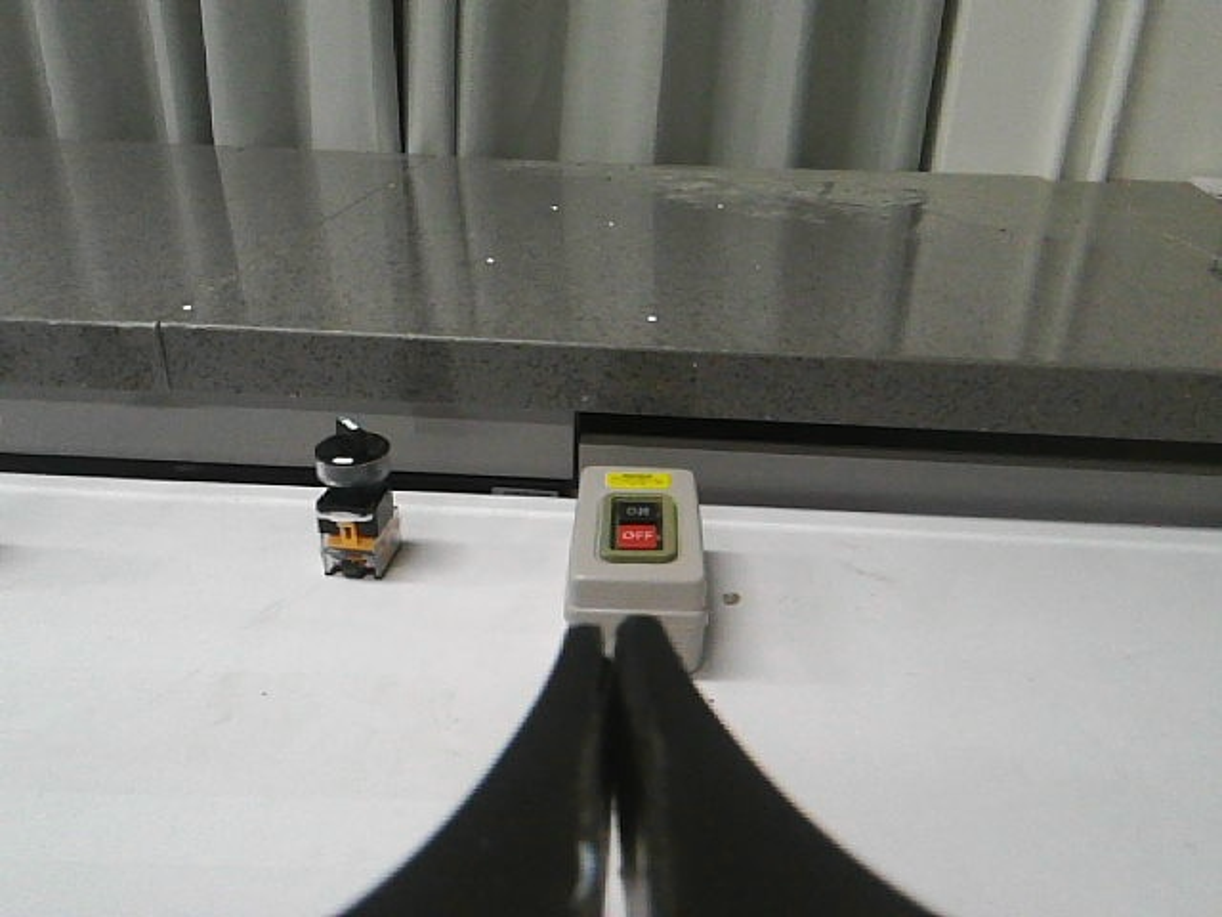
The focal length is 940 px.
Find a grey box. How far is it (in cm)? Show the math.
Position in the image: (638, 593)
Endpoints: (567, 561), (708, 571)
Span in the image = √((708 − 567)² + (571 − 561)²) = 141 px
Actual span ≈ 5.9 cm
Distance from the camera = focal length × actual span ÷ span in the image = 940 × 5.9 ÷ 141 = 39.3 cm
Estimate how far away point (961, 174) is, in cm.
97.2
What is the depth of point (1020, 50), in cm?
92.4
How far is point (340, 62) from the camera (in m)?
1.031
